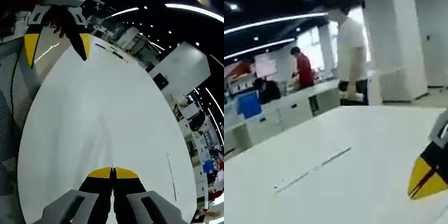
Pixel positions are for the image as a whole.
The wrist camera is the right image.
> How far back from the lens is the spot at (276, 1)? Report lengths in centimetres.
470 cm.
> Can you tell how far the spot at (282, 15) is from the camera? Report lengths in centimetres.
531 cm.
> How far would I have to move to get from the spot at (276, 1) to the spot at (314, 126) in a straight line? Report lengths in centimetres.
448 cm.
> Based on this photo, what's the distance between the spot at (348, 140) and the spot at (369, 108)? Report lengths in centimetres.
46 cm.
> Under 200 cm from the camera, the spot at (275, 24)? Reply YES or NO.
NO.
> Tell me how far into the scene the spot at (369, 108) sits, measured from the camera. Report lengths in centimetres.
128 cm.
